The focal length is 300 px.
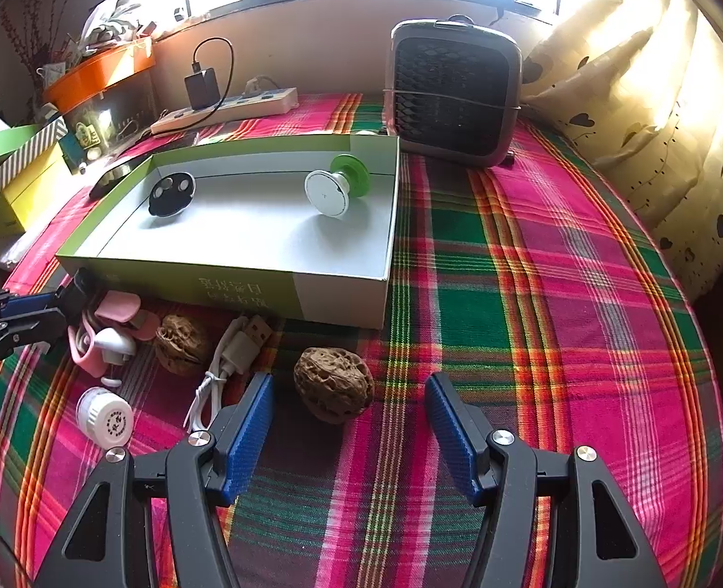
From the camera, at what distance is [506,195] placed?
0.225 m

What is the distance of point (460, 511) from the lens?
9.2 cm

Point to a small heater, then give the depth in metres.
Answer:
(454,93), 0.201 metres

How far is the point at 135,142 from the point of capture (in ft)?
1.338

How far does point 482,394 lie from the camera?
0.123 metres

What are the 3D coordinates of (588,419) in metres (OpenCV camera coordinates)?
(0.113, 0.060, 0.110)

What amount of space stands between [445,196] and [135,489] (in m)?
0.245

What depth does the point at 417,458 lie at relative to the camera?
0.107 metres

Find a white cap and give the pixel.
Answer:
[106, 417]

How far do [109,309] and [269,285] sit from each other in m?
0.099

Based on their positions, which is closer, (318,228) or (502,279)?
(502,279)

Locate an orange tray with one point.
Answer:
(98,75)

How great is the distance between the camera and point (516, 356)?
0.441ft

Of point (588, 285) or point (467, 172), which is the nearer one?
point (588, 285)

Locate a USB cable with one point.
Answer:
(232, 360)

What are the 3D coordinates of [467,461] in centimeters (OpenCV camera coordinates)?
(2.9, 4.4, 6.8)

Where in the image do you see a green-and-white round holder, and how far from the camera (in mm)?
(335, 187), 177 mm

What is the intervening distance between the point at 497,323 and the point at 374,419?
0.263 feet

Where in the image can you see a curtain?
(647, 117)

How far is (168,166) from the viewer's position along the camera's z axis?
23.9 centimetres

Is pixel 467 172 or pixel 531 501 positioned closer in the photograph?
pixel 531 501

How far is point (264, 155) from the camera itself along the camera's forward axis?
0.229m

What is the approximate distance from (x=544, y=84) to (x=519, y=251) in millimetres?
376
